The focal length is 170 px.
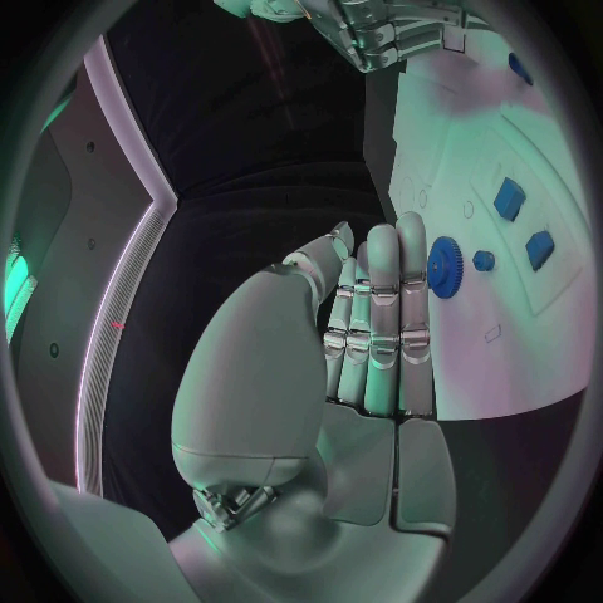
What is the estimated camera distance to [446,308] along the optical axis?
17.3cm

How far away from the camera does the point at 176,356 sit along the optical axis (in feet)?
2.402

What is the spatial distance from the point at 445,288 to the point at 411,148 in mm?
183

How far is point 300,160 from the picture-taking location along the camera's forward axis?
2.866 ft

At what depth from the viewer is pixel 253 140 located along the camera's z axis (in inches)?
32.86

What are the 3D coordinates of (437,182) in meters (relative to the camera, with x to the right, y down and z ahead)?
(0.172, -0.122, 0.160)

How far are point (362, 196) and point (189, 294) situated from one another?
3.262 ft

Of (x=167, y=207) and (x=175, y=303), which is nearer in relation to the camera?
(x=175, y=303)

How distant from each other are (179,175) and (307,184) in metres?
1.218

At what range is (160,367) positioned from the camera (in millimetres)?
740

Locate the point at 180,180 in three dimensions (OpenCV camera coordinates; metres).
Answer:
(-1.115, -0.867, 1.149)

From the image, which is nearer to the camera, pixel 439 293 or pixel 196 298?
pixel 439 293

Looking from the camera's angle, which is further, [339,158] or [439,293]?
[339,158]

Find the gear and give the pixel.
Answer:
(445, 266)

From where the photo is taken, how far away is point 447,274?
154 millimetres

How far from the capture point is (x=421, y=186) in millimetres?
203

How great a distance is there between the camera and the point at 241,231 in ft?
2.788

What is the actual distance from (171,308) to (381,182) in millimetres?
1142
